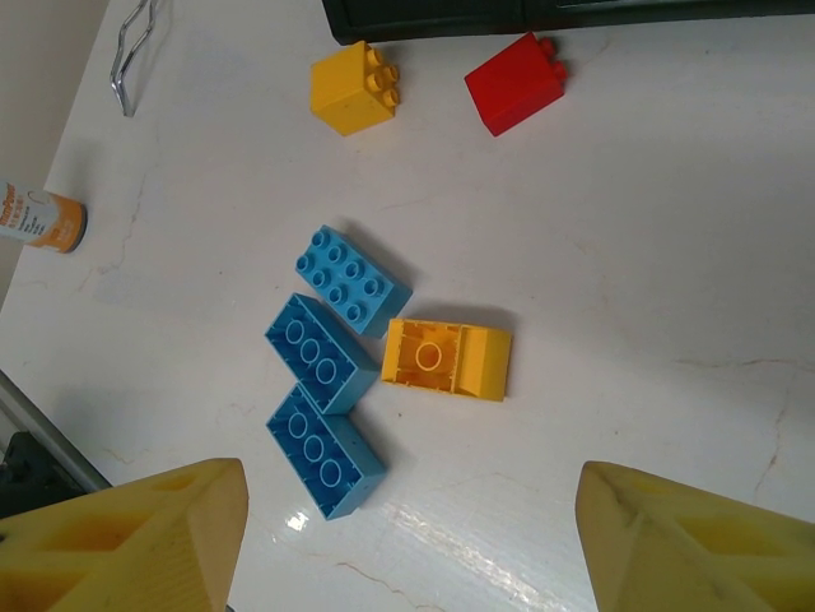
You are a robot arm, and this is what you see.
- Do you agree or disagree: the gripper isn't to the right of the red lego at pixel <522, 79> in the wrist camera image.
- agree
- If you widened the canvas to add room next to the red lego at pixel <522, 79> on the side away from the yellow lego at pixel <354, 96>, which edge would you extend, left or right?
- right
